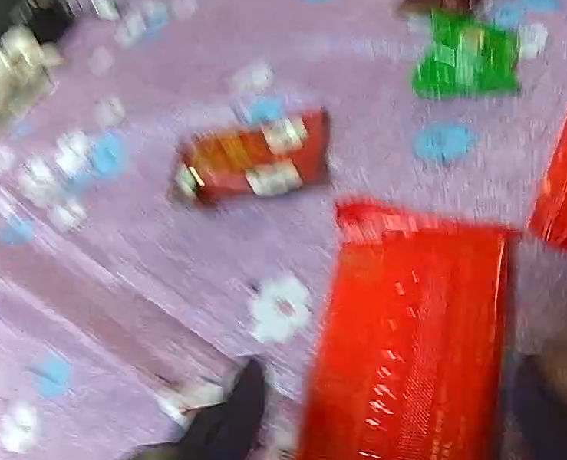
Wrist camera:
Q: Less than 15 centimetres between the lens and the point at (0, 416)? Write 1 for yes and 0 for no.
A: 0
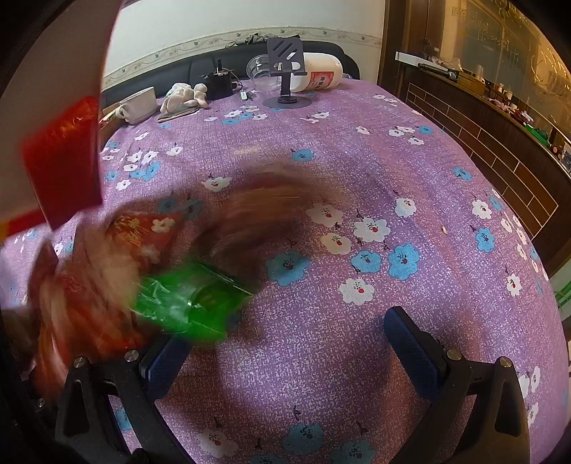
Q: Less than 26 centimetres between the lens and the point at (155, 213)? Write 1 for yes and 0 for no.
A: 1
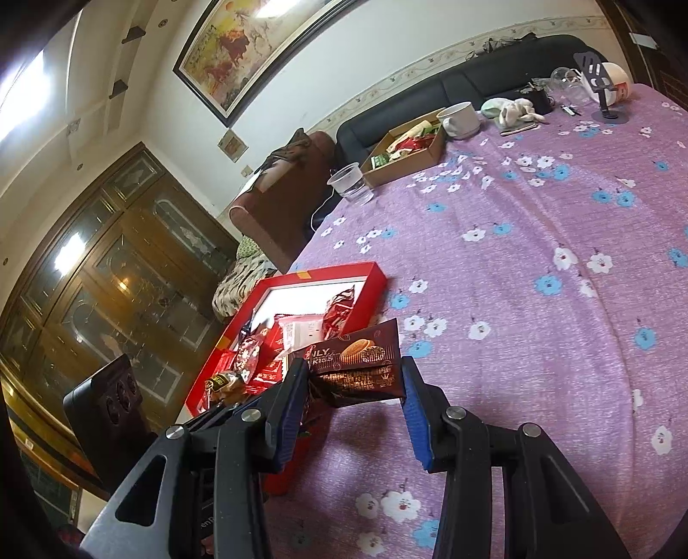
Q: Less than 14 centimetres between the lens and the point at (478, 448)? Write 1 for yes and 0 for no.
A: 1
